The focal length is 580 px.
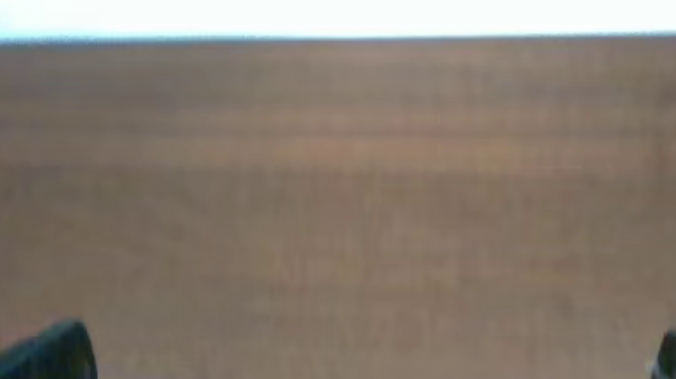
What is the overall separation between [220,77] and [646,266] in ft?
1.455

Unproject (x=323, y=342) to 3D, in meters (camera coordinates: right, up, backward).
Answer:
(-0.010, -0.126, -0.490)

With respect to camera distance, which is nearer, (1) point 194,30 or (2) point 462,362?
(2) point 462,362

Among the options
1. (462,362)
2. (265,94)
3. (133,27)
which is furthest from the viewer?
(133,27)

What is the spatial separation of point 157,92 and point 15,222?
18.6 centimetres

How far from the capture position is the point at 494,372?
17.90 inches

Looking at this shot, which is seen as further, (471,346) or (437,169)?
(437,169)

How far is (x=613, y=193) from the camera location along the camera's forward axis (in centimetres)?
48.6

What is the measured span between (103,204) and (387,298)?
0.962 ft

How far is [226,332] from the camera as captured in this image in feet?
1.670

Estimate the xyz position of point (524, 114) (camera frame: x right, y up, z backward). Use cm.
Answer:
(17.6, 7.1, -52.9)

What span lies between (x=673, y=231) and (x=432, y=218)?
0.202 m

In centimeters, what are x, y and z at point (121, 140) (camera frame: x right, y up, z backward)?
(-22.0, 5.1, -60.3)

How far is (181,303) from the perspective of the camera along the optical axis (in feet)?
1.724

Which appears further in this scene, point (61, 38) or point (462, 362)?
point (61, 38)

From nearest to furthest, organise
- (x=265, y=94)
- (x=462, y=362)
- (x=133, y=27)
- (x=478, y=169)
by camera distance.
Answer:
(x=462, y=362) → (x=478, y=169) → (x=265, y=94) → (x=133, y=27)

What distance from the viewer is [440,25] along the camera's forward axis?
564 mm

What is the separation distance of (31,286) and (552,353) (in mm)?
467

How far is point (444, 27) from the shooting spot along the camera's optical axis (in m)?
0.566

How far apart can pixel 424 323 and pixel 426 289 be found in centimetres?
2.8

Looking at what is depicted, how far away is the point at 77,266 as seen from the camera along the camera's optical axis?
55.9cm

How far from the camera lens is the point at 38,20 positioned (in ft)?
2.102

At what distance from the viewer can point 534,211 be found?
0.493 m
